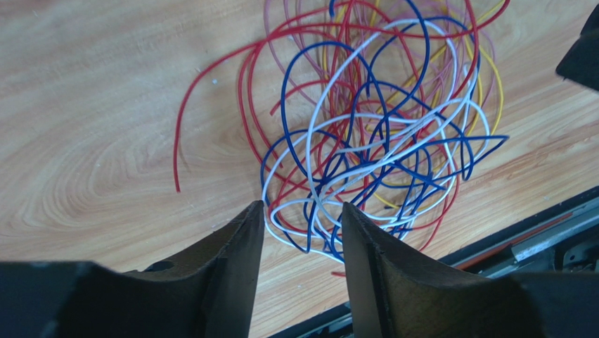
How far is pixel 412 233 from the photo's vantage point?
0.812ft

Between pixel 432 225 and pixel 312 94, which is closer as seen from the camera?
pixel 312 94

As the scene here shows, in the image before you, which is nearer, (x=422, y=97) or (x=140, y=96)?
(x=140, y=96)

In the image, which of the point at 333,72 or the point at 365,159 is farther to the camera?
the point at 365,159

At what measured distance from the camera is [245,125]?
0.179 meters

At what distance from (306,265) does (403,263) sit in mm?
165

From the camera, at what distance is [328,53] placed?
0.578 feet

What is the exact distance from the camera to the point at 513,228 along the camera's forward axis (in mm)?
282

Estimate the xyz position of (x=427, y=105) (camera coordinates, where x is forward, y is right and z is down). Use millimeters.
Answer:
(206, 84, -45)

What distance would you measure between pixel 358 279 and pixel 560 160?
0.269 m

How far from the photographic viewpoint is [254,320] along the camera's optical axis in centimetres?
24.1

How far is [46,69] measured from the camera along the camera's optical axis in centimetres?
14.6

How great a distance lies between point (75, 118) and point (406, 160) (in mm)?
205

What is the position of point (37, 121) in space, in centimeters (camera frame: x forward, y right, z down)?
(15.3, -13.6, -2.6)

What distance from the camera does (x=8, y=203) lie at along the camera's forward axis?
0.164 metres

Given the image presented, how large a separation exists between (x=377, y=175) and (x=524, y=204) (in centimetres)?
16.0

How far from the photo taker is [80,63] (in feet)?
0.487

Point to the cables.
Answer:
(365,141)
